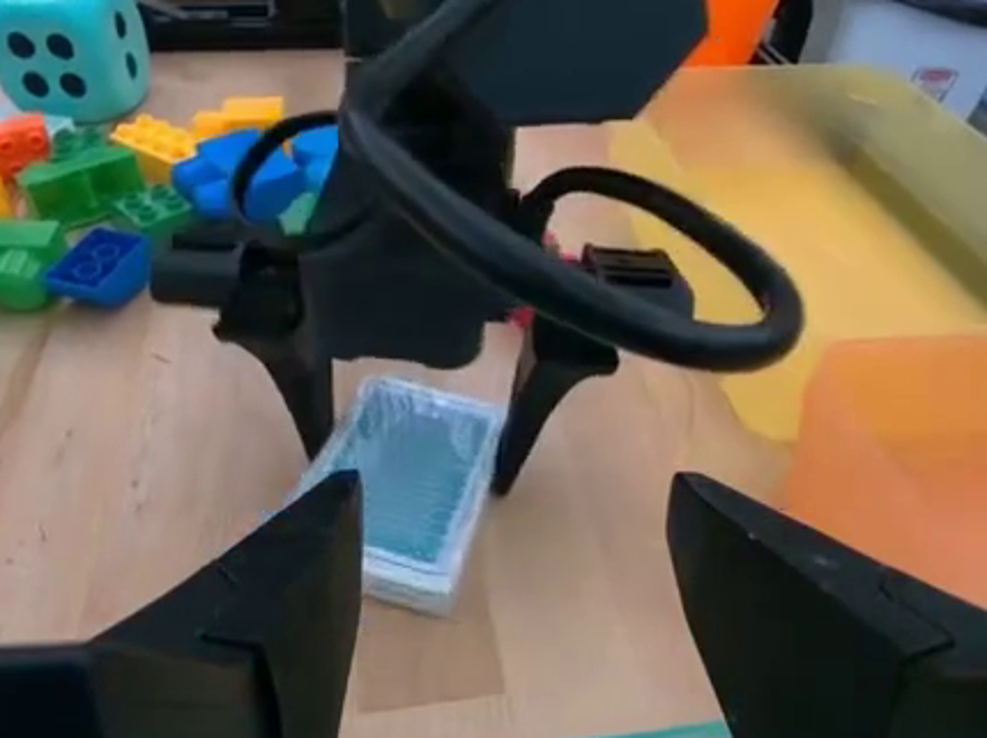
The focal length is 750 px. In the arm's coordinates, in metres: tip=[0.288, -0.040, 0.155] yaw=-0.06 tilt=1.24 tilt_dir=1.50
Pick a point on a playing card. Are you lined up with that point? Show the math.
Playing card: pixel (412, 493)
Going straight down, the gripper lands: below the picture
Gap right in the picture ≈ -0.025 m
Gap up in the picture ≈ 0.125 m
Picture right, in the arm's axes = (cos(yaw), sin(yaw)) = (cos(-0.06), sin(-0.06)) = (0.998, -0.060)
Picture up, in the arm's axes = (-sin(yaw), cos(yaw)) = (0.060, 0.998)
Move = gap right · picture right + gap up · picture up = -0.025 · (0.998, -0.060) + 0.125 · (0.060, 0.998) = (-0.017, 0.126) m
Target = tip + move = (0.288, -0.040) + (-0.017, 0.126) = (0.271, 0.086) m
Length of the move = √((-0.017)² + 0.126²) = 0.127 m
Lined up (within 0.02 m)? 0.127 ≥ 0.02, so no
